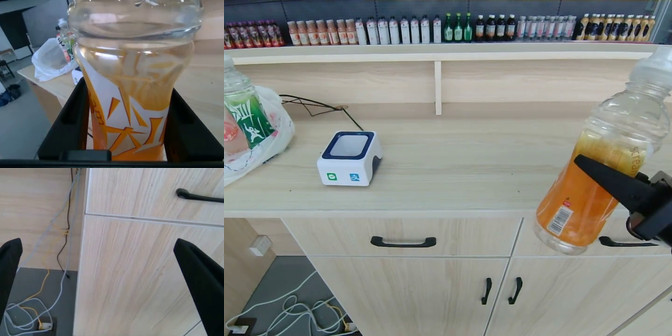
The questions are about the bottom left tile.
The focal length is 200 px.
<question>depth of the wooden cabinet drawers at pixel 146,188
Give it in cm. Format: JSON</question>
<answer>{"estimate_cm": 35.7}</answer>
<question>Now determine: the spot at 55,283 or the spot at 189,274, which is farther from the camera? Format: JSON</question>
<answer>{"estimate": "spot at 55,283"}</answer>
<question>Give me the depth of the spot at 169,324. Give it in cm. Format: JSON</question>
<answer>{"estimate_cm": 72.7}</answer>
